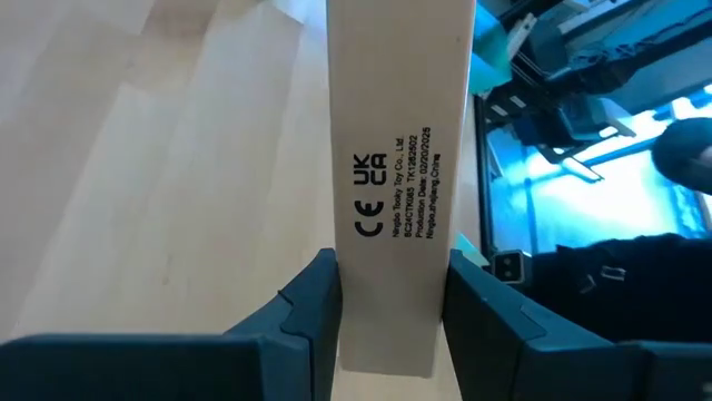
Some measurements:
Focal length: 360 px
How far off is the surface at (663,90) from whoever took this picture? I'd estimate 186.1 cm.
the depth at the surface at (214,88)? That's 34.1 cm.
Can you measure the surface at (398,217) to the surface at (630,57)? I'd say 90.9 cm.
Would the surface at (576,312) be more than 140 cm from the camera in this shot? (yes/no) No.
